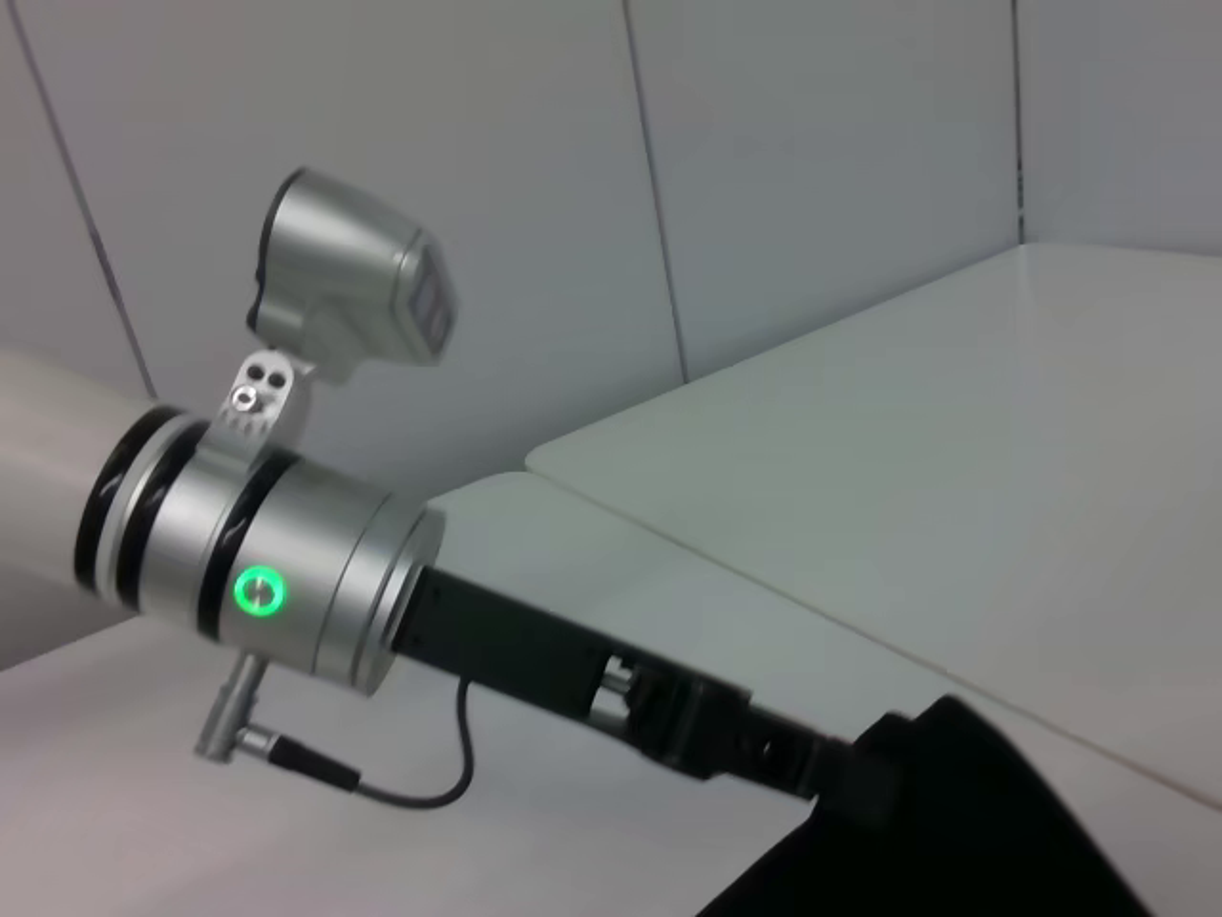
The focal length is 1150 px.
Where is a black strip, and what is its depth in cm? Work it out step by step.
Pixel: (155, 419)
Edge pixels: (77, 576), (154, 408)
Size in pixels = √((154 - 77)² + (576 - 408)²) = 185 px
Actual size ≈ 5.1 cm
Distance = focal length × actual size / size in pixels = 1150 × 5.1 / 185 = 31.7 cm
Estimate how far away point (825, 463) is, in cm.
75.9
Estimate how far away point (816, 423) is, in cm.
82.3
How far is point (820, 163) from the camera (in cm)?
97.7
